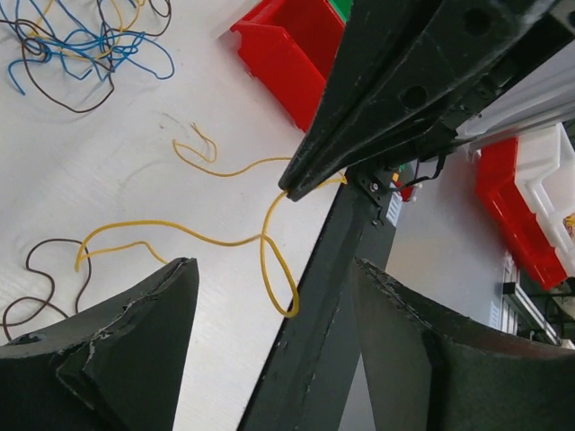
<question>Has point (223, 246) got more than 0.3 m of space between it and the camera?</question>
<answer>yes</answer>
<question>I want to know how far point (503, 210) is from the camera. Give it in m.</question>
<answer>Estimated at 0.866 m.</answer>
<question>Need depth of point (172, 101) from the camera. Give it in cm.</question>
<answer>Approximately 41.0 cm.</answer>
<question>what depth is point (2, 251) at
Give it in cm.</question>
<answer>Its depth is about 28.4 cm.</answer>
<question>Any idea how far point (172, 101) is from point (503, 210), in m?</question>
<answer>Close to 0.760 m.</answer>
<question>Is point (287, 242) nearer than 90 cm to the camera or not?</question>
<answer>yes</answer>
